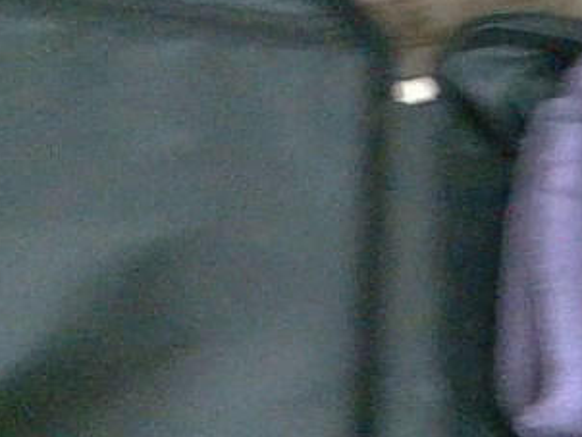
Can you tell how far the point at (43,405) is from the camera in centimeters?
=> 29.4cm
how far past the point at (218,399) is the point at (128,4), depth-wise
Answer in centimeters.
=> 6.0cm
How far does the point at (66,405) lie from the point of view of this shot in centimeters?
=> 29.6cm
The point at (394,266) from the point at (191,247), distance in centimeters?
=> 8.9cm
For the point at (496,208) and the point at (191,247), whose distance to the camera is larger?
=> the point at (496,208)
